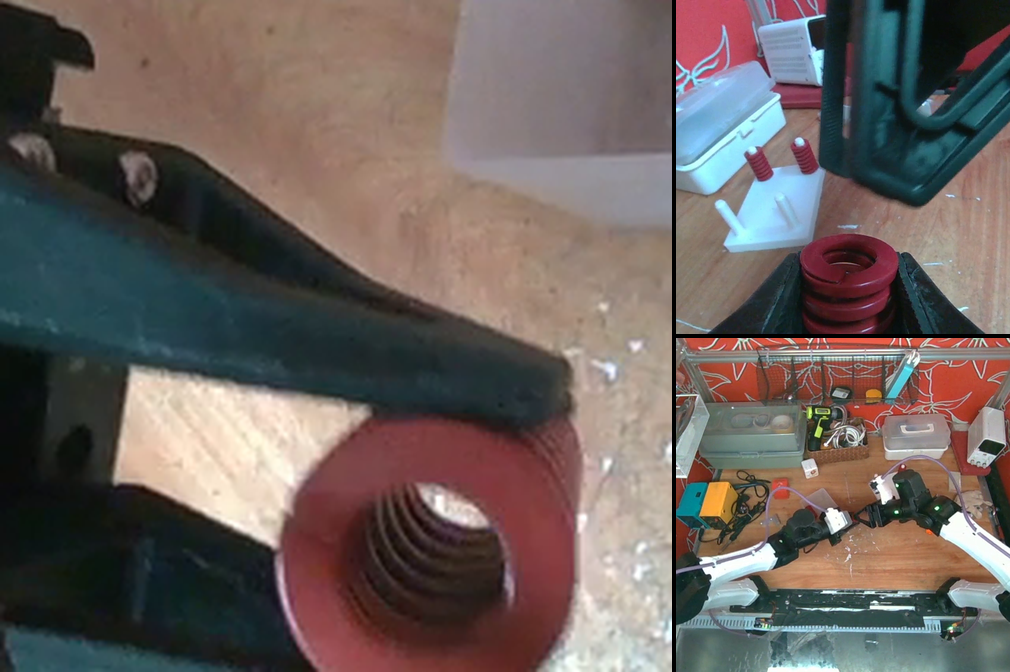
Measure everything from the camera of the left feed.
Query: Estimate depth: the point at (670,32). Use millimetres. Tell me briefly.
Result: About 341 mm.
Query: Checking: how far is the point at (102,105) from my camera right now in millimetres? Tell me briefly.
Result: 479 mm.
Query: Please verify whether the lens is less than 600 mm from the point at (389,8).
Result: Yep
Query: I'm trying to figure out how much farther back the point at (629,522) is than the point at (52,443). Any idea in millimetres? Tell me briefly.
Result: Around 143 mm, I think.
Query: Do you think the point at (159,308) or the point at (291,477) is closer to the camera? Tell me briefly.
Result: It looks like the point at (159,308) is nearer.
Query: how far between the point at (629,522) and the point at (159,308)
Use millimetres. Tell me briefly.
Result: Around 225 mm, point to point.
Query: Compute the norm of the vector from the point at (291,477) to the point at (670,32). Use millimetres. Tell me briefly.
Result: approx 175 mm
